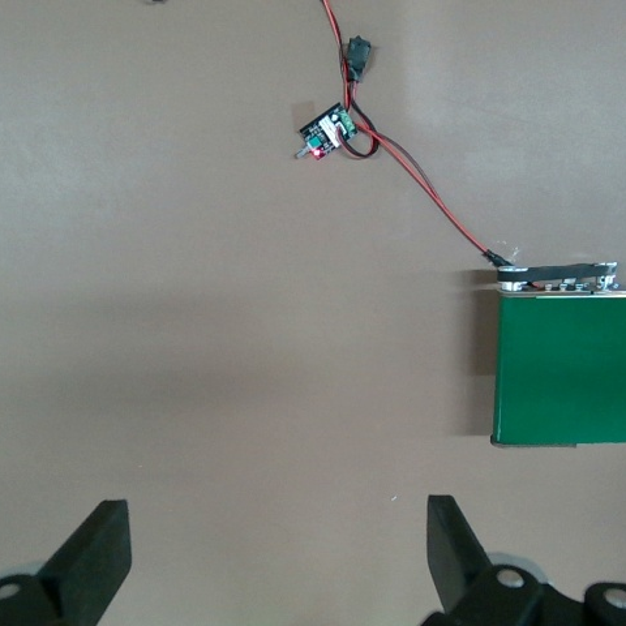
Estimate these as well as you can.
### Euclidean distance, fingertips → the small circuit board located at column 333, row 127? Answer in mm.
424mm

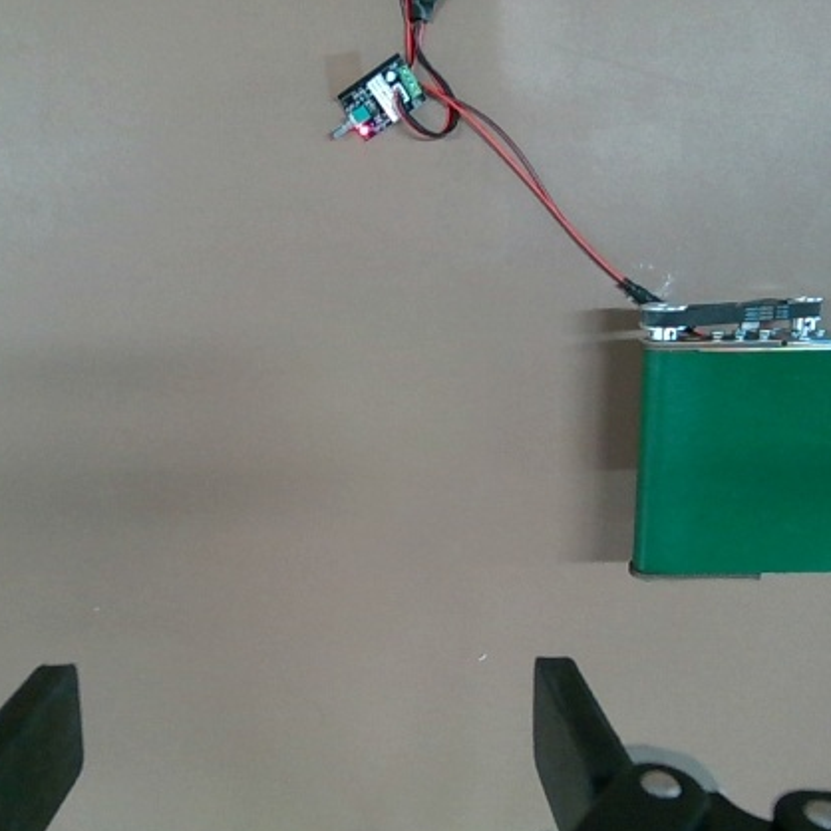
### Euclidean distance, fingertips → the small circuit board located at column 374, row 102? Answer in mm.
422mm

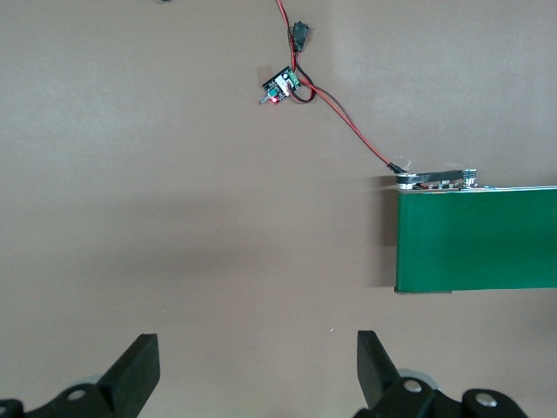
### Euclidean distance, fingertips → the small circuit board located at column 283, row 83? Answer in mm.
424mm

